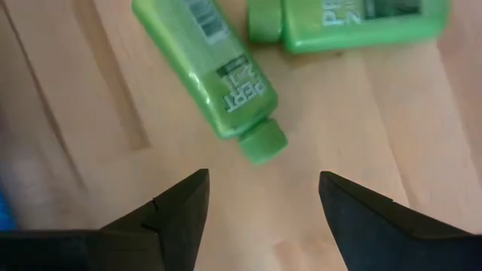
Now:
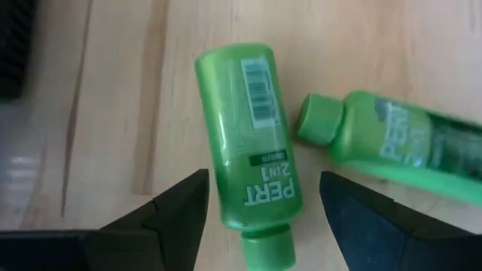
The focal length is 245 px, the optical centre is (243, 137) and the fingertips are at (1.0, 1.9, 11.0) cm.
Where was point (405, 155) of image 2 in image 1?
[345, 17]
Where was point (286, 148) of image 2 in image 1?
[244, 52]
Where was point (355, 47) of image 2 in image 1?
out of view
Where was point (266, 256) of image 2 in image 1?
[261, 146]
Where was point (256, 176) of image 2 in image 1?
[227, 84]
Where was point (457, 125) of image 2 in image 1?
out of view
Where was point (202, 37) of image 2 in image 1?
out of view
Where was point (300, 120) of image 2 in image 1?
[248, 25]
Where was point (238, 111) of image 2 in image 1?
[189, 35]
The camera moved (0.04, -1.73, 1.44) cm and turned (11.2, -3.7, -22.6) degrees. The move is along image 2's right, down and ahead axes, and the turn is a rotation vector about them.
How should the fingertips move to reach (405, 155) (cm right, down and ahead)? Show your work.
Same point in image 1: (345, 17)
Lens distortion: small
With the camera's turn undone = (345, 17) rotated by (-11.2, 3.7, 22.6) degrees = (386, 117)
Disparity in y = 117 - 155 = -38 px
Pixels from centre = 117 - 137 = -20 px
Depth = (focal length × move down - pixels from centre × move ahead) / disparity = (245 × (-1.73) - (-20) × 1.44) / (-38) = (-423.85 - (-28.8)) / (-38) = -395.05 / (-38) = 10.4 cm
Right of the camera = (x - centre x) × depth / focal length = (405 - 243) × 10.4 / 245 = 6.9 cm
Down from the camera = (y - centre y) × depth / focal length = (155 - 137) × 10.4 / 245 = 0.8 cm
Offset = (right, down, depth) - fingertips = (6.9, 0.8, 10.4) - (1.0, 1.9, 11.0) = (5.9, -1.1, -0.6) cm
Between the fingers? no
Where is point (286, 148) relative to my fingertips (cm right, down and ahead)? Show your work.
Same point in image 1: (244, 52)
Lens distortion: small
With the camera's turn undone = (244, 52) rotated by (-11.2, 3.7, 22.6) degrees = (281, 111)
Disparity in y = 111 - 148 = -37 px
Pixels from centre = 111 - 137 = -26 px
Depth = (focal length × move down - pixels from centre × move ahead) / disparity = (245 × (-1.73) - (-26) × 1.44) / (-37) = (-423.85 - (-37.44)) / (-37) = -386.41 / (-37) = 10.4 cm
Right of the camera = (x - centre x) × depth / focal length = (286 - 243) × 10.4 / 245 = 1.8 cm
Down from the camera = (y - centre y) × depth / focal length = (148 - 137) × 10.4 / 245 = 0.5 cm
Offset = (right, down, depth) - fingertips = (1.8, 0.5, 10.4) - (1.0, 1.9, 11.0) = (0.8, -1.4, -0.6) cm
Between the fingers? maybe
